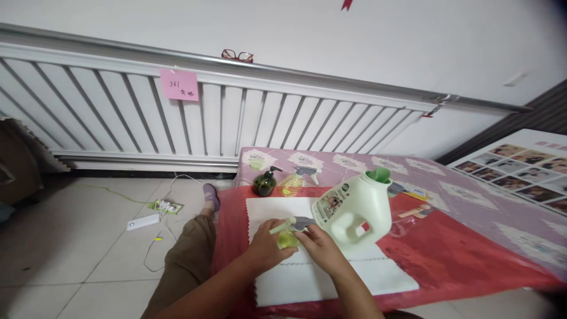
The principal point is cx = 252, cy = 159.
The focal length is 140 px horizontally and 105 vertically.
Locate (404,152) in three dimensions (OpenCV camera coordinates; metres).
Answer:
(1.269, -0.080, 1.162)

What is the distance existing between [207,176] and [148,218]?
0.519 meters

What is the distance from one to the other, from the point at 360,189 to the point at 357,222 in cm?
13.5

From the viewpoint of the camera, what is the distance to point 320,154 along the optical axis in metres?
0.930

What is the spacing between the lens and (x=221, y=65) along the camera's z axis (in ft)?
1.866

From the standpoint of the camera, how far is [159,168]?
103.5cm

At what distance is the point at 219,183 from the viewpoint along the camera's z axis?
119.1 cm

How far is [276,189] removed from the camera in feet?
1.881

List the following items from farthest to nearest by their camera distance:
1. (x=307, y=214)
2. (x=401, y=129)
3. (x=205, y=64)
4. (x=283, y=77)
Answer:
(x=401, y=129)
(x=283, y=77)
(x=205, y=64)
(x=307, y=214)

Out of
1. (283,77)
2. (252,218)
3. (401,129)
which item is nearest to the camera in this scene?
(252,218)

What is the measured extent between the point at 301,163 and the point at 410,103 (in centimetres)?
70.8

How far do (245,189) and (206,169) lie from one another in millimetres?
648

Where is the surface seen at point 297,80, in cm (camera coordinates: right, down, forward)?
(20.3, -47.8, 62.7)

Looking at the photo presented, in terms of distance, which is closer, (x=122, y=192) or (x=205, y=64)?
(x=205, y=64)

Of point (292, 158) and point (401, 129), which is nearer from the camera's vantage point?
point (292, 158)

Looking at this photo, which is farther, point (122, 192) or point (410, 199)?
point (122, 192)

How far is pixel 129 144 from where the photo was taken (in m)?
0.827

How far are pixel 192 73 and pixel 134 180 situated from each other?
1139 mm

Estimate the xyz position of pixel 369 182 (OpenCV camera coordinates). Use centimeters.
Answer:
(26.4, 6.7, 31.5)

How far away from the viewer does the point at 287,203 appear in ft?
1.657

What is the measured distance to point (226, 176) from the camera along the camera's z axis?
2.787 meters

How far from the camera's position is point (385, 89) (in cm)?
68.9

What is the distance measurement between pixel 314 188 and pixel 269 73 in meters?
0.689
